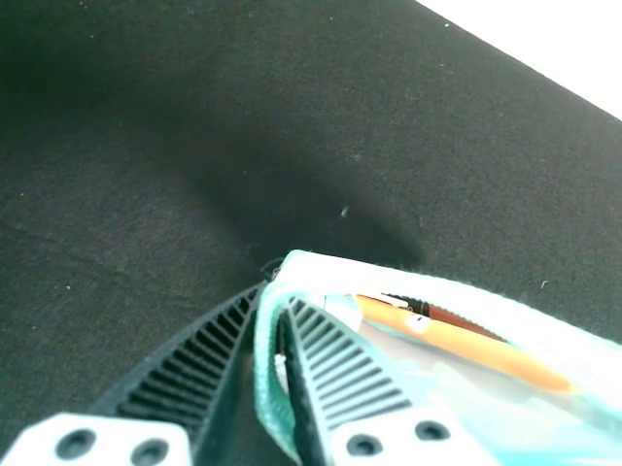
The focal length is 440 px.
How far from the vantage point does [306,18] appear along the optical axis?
258 mm

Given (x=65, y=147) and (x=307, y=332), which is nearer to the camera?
(x=307, y=332)

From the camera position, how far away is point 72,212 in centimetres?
23.6

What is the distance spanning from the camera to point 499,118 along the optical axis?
28.1cm

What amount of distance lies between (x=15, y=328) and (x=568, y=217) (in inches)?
13.13

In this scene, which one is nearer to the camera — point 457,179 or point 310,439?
point 310,439

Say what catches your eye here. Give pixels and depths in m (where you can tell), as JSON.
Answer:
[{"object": "dark pen", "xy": [457, 320]}, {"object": "orange pen", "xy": [466, 349], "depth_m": 0.171}]

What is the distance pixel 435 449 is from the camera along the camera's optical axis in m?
0.07

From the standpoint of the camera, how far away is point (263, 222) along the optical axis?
255 mm

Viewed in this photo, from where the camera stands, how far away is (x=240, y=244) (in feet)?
0.83

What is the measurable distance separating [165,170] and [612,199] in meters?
0.29

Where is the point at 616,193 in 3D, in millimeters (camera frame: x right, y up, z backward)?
(213, 22, -299)

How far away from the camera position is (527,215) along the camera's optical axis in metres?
0.28

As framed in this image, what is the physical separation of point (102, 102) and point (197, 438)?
20.8 centimetres

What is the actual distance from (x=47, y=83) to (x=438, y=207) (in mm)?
231

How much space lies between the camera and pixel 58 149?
234 mm

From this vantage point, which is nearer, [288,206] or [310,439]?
[310,439]

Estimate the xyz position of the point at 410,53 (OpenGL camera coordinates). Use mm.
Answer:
(67, 105, -269)
